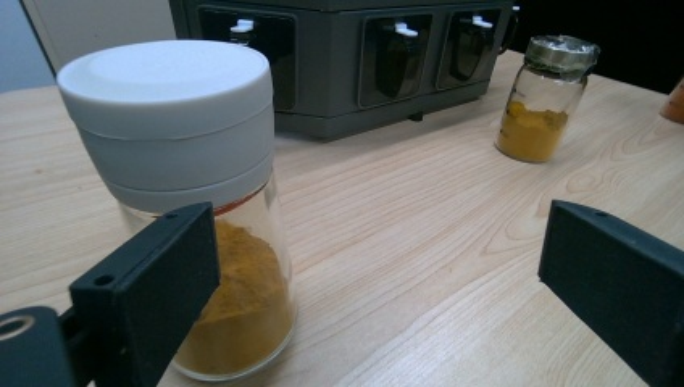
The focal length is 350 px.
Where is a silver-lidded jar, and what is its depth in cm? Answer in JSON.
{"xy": [546, 100], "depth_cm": 30.5}
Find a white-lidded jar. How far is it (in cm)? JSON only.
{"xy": [186, 200], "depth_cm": 11.0}
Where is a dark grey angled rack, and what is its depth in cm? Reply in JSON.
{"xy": [347, 55], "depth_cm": 32.0}
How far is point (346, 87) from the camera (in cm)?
33.8
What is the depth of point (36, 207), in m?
0.251
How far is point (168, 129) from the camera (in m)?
0.096
